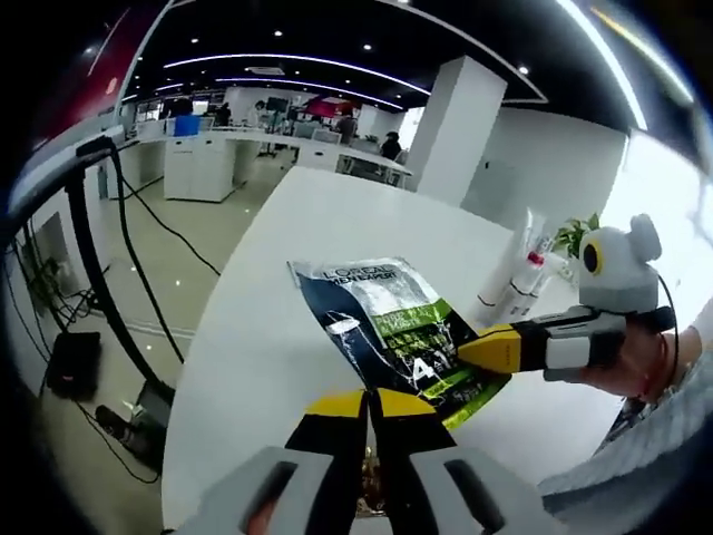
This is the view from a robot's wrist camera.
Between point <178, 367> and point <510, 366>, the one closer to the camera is point <510, 366>.
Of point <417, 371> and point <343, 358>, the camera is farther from point <343, 358>.
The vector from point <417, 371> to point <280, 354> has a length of 0.135 meters.
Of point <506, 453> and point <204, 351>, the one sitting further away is point <204, 351>.
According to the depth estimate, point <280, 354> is 0.207 meters from the camera.
